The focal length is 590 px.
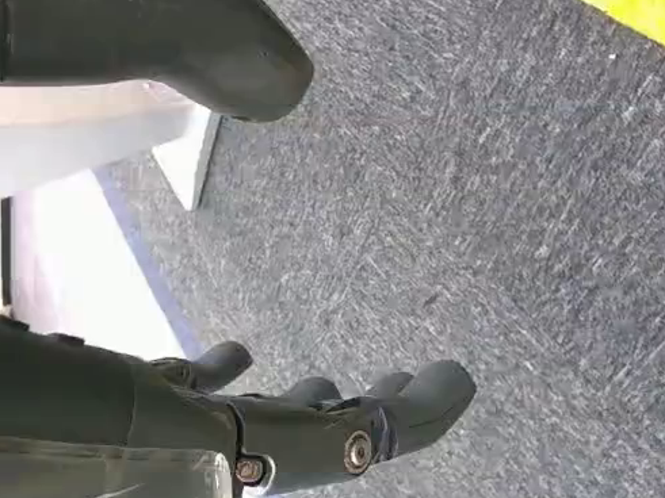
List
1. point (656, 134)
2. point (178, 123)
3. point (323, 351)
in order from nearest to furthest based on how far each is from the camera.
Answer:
point (656, 134) < point (323, 351) < point (178, 123)

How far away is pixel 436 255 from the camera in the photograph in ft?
2.54

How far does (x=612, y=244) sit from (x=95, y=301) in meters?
1.87

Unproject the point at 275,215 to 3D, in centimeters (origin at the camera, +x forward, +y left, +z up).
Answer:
(107.8, 10.6, 6.1)

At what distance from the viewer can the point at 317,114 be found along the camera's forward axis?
94.2 cm

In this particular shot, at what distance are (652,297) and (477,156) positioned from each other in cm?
24.7

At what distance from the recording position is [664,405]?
570mm

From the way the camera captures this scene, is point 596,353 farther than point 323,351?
No

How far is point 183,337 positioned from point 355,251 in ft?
2.51

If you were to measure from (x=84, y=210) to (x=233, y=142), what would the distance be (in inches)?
44.38

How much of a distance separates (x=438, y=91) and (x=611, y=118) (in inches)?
8.98

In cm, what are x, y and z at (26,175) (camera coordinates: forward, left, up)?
(110.7, 59.3, 14.3)

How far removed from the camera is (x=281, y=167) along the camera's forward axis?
1.05 meters

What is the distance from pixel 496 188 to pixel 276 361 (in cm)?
61.3

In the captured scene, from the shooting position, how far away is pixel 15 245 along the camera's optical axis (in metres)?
2.96

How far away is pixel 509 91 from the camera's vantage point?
25.92 inches

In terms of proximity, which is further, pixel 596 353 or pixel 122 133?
pixel 122 133

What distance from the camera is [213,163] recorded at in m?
1.25

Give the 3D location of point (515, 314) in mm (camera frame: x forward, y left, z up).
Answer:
(691, -212, -76)

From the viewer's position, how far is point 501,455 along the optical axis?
0.73 m

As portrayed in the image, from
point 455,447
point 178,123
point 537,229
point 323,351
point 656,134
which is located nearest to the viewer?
point 656,134

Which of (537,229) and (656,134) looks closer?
(656,134)

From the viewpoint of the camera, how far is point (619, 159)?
1.877 feet
